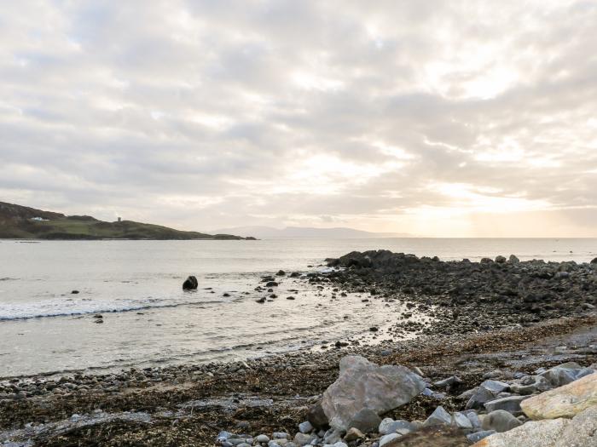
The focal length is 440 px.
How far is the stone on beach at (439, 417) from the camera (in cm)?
553.5
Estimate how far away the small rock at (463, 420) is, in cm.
554.7
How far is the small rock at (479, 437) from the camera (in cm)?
491.8
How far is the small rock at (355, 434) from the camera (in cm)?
606.6
